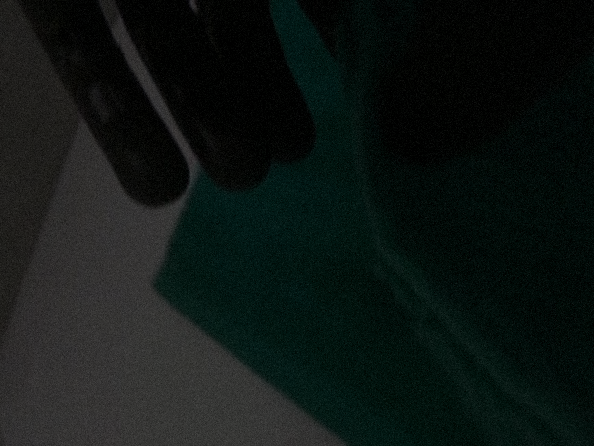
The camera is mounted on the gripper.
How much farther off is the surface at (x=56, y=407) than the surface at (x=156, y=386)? ~0.122 m
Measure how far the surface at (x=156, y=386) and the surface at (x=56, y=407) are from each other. ~0.179 m
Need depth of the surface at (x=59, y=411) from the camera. ~0.468 m
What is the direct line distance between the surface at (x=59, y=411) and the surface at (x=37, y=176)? ~0.320 m
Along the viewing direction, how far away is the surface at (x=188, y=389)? ~0.322 m
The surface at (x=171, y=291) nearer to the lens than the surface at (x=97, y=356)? Yes
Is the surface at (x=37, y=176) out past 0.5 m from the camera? Yes
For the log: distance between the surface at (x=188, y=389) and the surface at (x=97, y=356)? ~0.147 m
